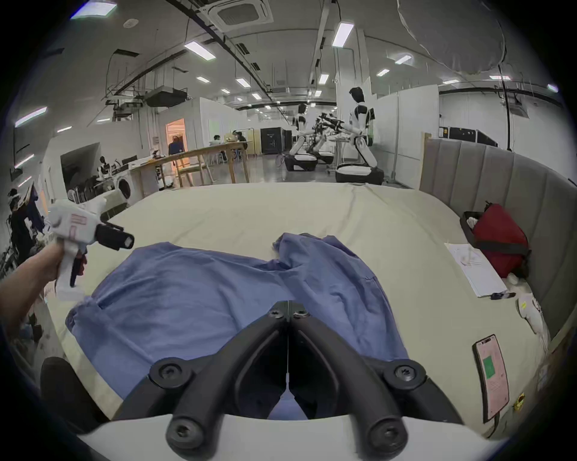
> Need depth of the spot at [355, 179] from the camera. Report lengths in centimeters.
218.1
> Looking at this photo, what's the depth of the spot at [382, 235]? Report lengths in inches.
17.1
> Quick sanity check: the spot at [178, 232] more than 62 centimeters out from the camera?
No
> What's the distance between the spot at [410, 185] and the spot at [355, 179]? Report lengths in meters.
1.122
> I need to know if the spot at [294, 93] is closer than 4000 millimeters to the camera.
No
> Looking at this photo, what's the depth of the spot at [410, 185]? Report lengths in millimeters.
2311
